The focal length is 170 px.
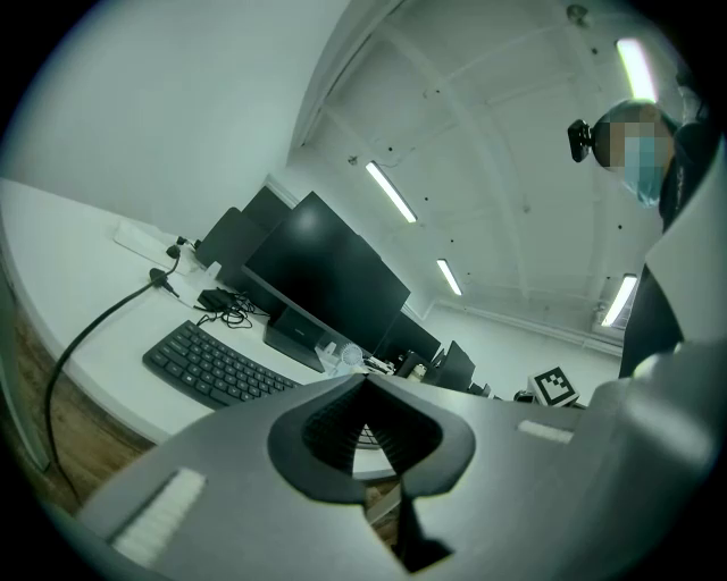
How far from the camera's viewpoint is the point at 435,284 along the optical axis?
4783 mm

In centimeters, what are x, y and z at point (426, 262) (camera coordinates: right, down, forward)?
(164.0, -68.9, 425.0)

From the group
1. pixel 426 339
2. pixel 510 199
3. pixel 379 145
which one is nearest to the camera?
pixel 426 339

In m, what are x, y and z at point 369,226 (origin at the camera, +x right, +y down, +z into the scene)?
(0.148, -1.407, 3.686)

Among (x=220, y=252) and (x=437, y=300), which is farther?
(x=437, y=300)

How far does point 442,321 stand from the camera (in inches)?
175.24

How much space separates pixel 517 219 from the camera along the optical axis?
205.5 cm

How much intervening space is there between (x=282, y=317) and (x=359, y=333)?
0.27m

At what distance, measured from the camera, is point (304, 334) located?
572 millimetres

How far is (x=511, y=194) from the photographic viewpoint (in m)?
1.83

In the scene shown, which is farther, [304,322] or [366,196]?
[366,196]

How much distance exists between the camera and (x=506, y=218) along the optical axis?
218.1 centimetres

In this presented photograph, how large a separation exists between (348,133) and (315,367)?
11.561ft

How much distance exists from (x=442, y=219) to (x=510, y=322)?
296.6cm

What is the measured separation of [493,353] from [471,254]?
2.32 meters

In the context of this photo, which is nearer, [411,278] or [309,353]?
[309,353]

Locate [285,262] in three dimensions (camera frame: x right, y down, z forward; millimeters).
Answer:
(-219, -76, 459)

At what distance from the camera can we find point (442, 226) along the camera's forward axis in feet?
10.23

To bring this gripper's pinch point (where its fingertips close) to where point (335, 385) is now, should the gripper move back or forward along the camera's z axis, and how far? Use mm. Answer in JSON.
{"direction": "back", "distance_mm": 21}

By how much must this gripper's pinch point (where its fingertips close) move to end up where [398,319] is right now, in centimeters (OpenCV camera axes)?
(25.0, 17.0, 112.5)

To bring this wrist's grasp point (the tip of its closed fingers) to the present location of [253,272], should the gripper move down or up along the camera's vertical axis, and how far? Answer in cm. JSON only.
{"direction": "up", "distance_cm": 9.8}

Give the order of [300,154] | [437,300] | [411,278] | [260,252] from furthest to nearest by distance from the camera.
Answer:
1. [437,300]
2. [411,278]
3. [300,154]
4. [260,252]

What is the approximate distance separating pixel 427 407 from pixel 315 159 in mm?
4152

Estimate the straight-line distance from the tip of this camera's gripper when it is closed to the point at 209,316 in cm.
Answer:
39.1

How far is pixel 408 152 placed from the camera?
226.0cm

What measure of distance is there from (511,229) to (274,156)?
400.5 cm

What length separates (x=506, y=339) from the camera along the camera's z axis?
3.23 m
